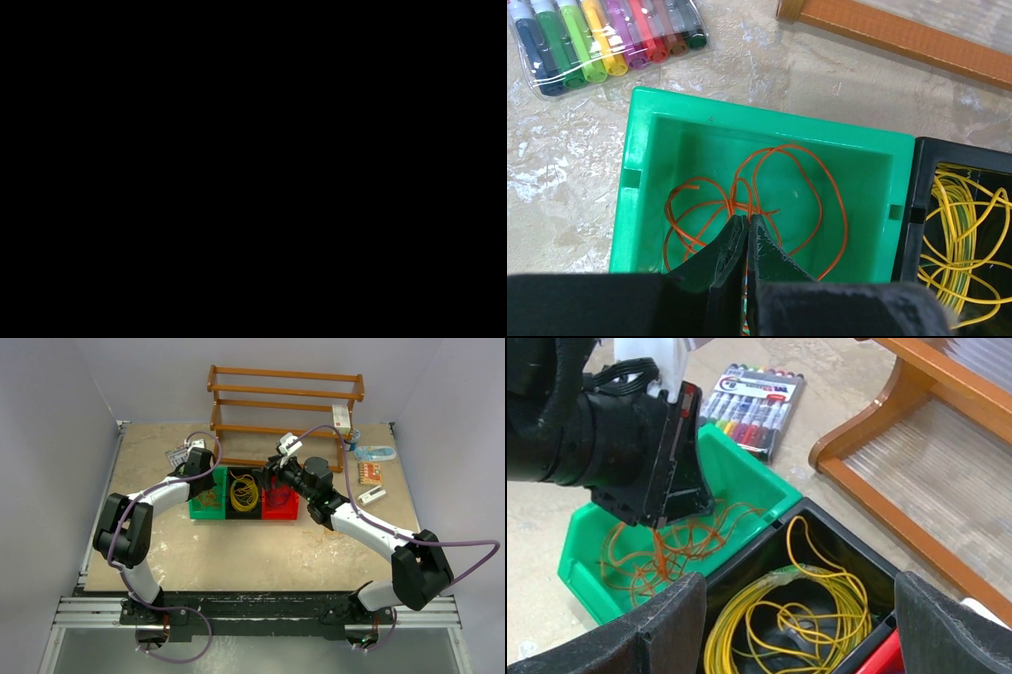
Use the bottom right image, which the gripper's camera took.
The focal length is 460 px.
| the black bin @ (844,541) lateral side | Right |
| end effector to the black bin @ (844,541) axial | 12.7 cm |
